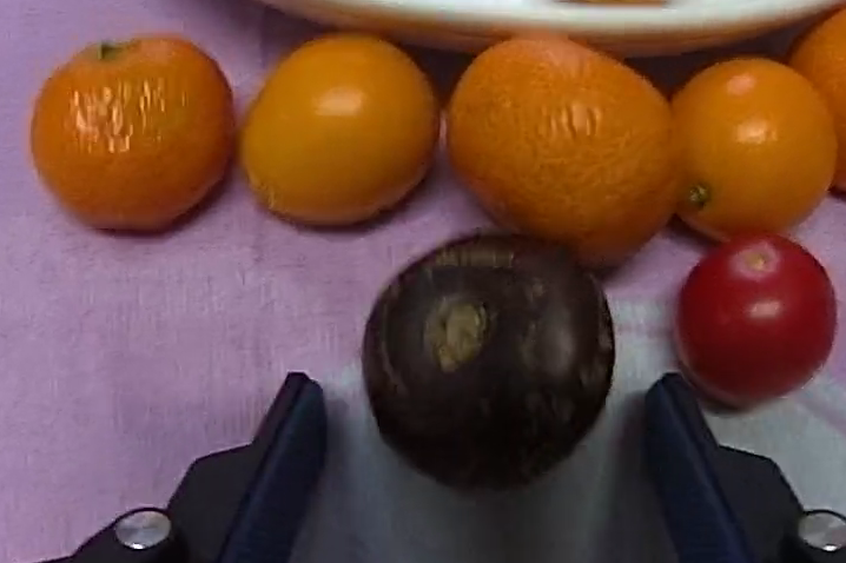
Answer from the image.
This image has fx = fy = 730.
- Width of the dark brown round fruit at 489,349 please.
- 3.9 centimeters
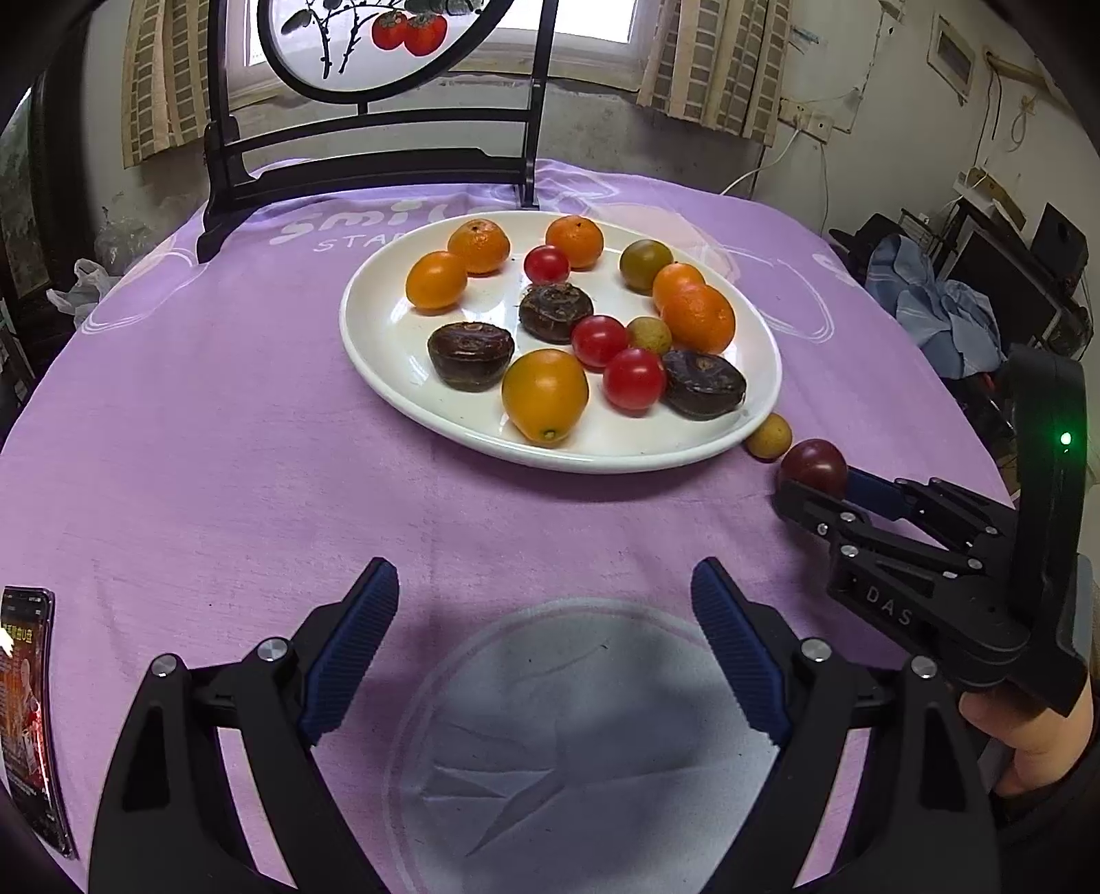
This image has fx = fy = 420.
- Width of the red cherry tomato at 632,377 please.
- 3.0 centimeters
